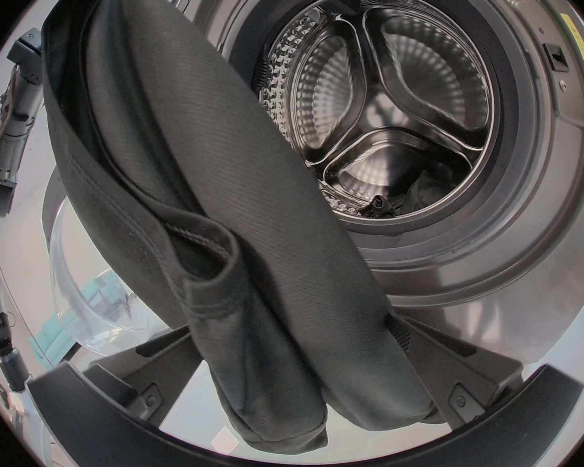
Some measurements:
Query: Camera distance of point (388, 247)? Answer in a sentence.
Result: Point (388, 247) is at a depth of 18.0 centimetres.
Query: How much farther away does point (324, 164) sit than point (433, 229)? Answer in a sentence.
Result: With point (433, 229) set to zero depth, point (324, 164) sits at 31.4 centimetres.
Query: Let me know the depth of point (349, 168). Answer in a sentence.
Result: The estimated depth of point (349, 168) from the camera is 43.8 centimetres.
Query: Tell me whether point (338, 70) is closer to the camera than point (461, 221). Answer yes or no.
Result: no
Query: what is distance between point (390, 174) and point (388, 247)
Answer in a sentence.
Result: Measured in 3D, the distance from point (390, 174) to point (388, 247) is 29.2 centimetres.
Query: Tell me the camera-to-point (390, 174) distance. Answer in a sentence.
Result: In camera coordinates, point (390, 174) has a depth of 38.1 centimetres.
